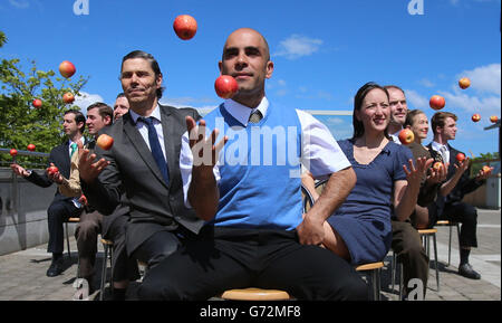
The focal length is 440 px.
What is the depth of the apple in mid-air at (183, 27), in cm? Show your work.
Endpoints: (185, 14), (185, 40)
Actual size ≈ 15.8 cm
Size in pixels = 40 - 14 = 26 px
Depth = focal length * actual size / size in pixels = 440 * 15.8 / 26 = 267.4 cm
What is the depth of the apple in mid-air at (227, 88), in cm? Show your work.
Endpoints: (226, 74), (226, 99)
Actual size ≈ 11.9 cm
Size in pixels = 99 - 74 = 25 px
Depth = focal length * actual size / size in pixels = 440 * 11.9 / 25 = 209.4 cm
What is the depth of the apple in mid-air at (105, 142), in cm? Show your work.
Endpoints: (96, 138), (112, 145)
Actual size ≈ 11.6 cm
Size in pixels = sqrt((112 - 96)^2 + (145 - 138)^2) = 17 px
Depth = focal length * actual size / size in pixels = 440 * 11.6 / 17 = 300.2 cm
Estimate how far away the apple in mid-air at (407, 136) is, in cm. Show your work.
Endpoints: (398, 136), (414, 136)
Actual size ≈ 13.8 cm
Size in pixels = 414 - 398 = 16 px
Depth = focal length * actual size / size in pixels = 440 * 13.8 / 16 = 379.5 cm
